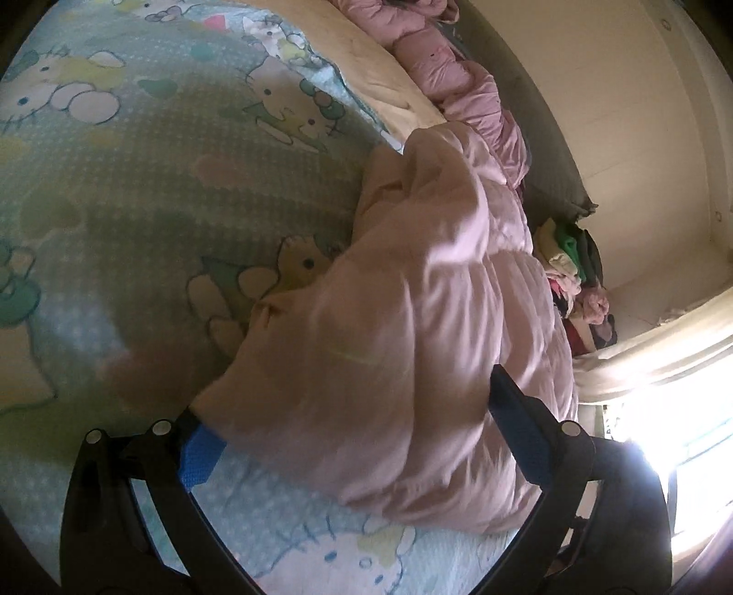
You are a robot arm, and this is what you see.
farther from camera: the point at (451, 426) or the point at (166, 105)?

The point at (166, 105).

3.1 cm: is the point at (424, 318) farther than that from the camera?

Yes.

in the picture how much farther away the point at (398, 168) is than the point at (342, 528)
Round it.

Approx. 8 cm.

